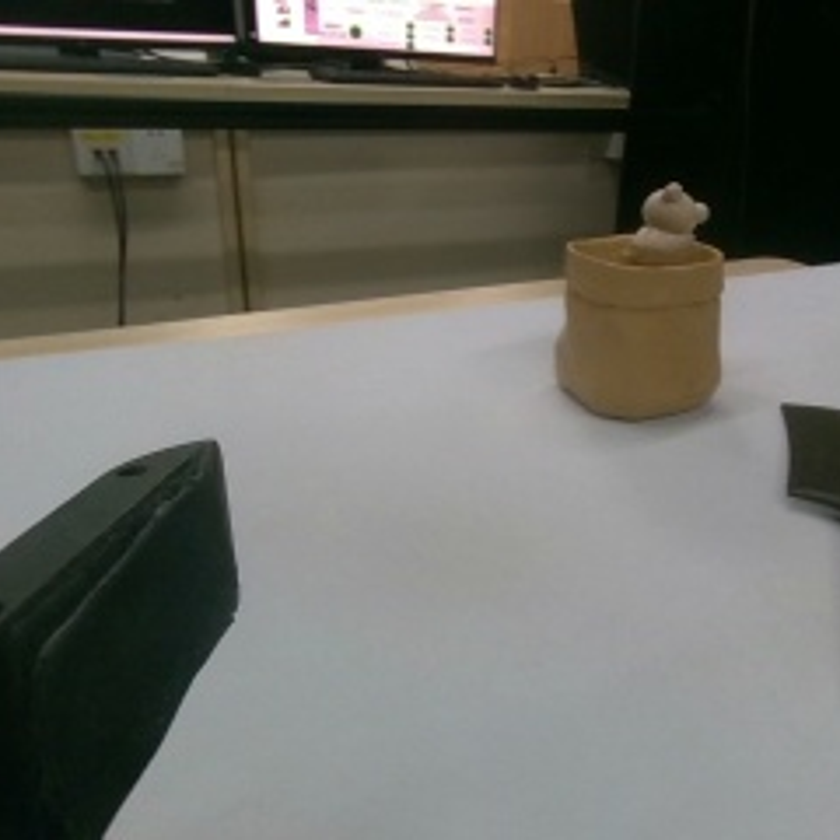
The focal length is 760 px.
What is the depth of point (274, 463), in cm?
31.8
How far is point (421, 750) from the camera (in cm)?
19.7
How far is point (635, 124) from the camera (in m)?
1.489
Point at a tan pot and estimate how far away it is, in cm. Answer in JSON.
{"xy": [642, 334], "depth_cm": 35.3}
